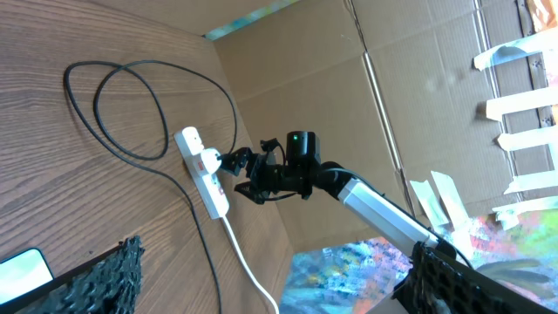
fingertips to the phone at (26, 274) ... 32 centimeters
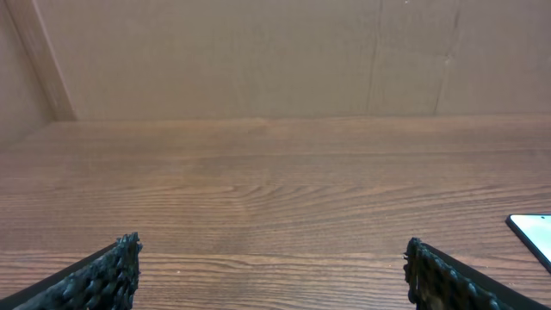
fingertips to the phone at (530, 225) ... 36 centimeters
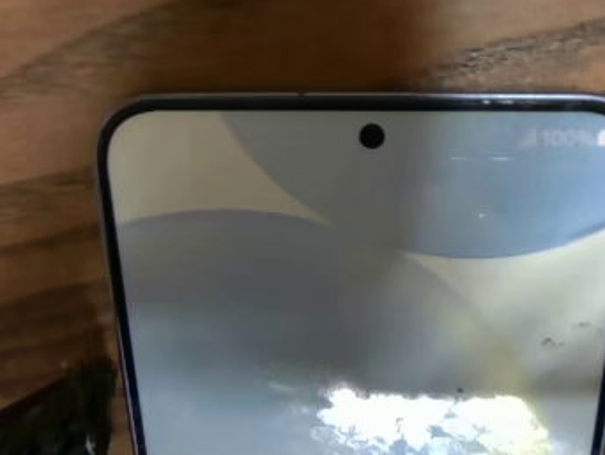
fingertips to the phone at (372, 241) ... 3 centimeters
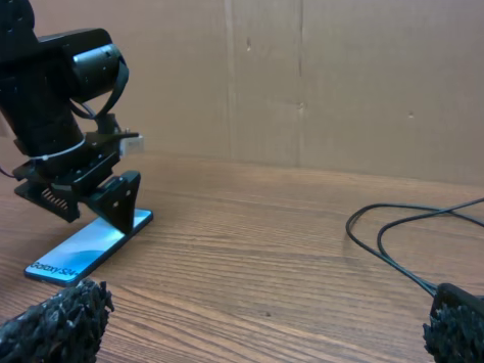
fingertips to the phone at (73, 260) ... 39 centimeters
